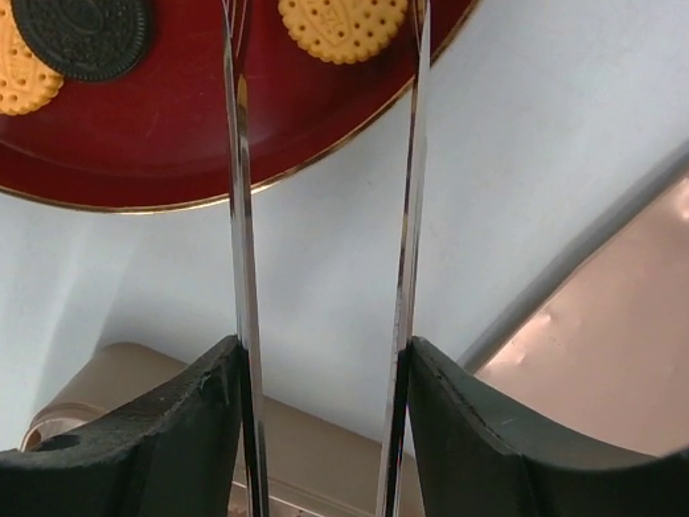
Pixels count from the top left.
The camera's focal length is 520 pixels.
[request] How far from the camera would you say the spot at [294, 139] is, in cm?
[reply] 20.6 cm.
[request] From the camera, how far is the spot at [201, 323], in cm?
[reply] 24.1 cm.
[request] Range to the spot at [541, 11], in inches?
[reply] 7.9 in.
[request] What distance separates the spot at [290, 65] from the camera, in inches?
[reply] 8.0 in.
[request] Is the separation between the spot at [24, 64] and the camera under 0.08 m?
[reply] No.
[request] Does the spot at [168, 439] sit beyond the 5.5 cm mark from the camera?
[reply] Yes.
